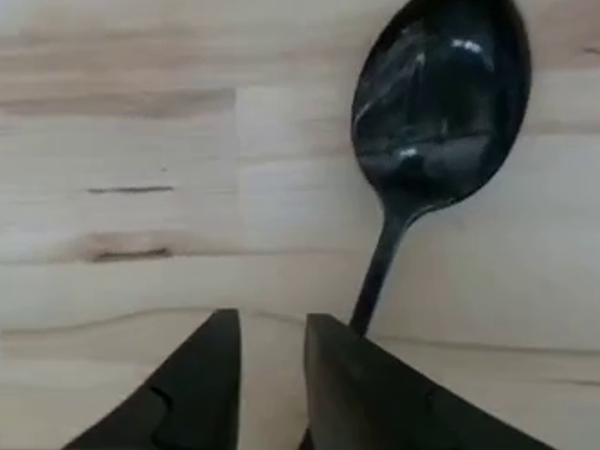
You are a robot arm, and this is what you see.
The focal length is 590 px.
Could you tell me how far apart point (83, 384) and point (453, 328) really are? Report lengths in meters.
0.119 meters

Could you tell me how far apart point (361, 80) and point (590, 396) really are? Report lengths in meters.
0.109 meters

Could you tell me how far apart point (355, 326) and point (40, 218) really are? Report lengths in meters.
0.107 meters

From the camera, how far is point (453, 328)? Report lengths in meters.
0.176 meters

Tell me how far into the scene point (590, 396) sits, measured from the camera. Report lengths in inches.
6.8 inches

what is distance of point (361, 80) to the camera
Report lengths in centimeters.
16.3 centimeters

